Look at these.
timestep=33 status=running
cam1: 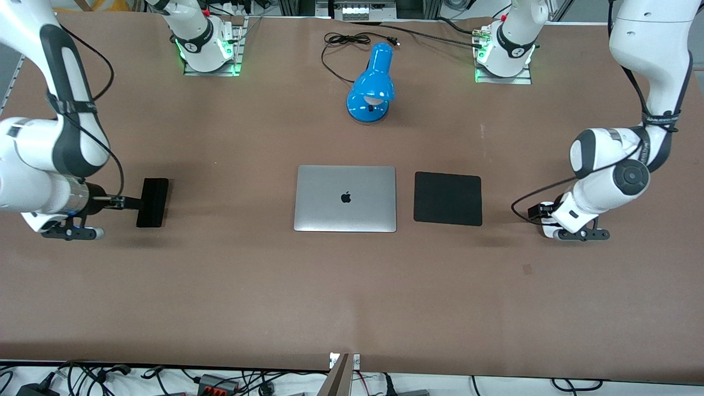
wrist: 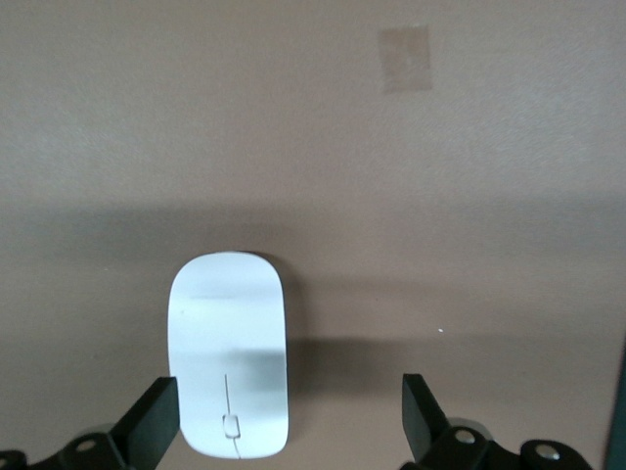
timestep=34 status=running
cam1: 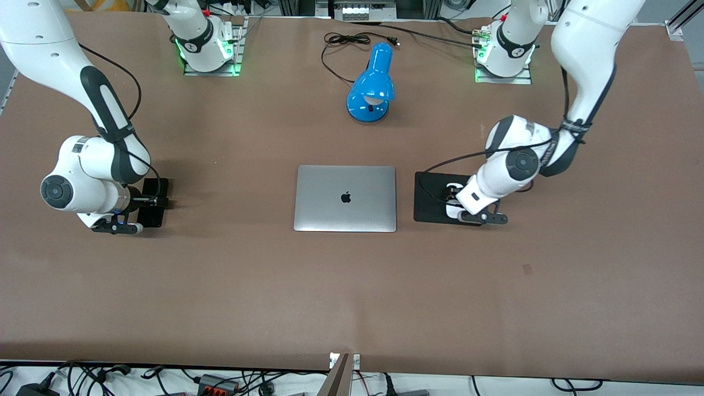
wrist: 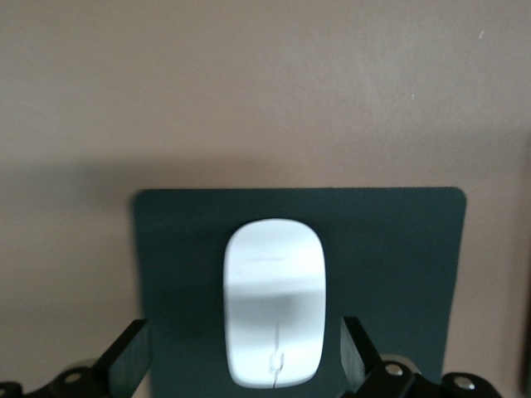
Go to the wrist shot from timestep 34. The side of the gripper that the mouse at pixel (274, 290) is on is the right.
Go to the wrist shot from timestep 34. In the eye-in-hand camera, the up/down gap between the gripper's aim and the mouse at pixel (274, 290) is 1.0 cm up.
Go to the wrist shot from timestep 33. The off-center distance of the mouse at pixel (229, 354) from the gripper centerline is 3.2 cm to the left.
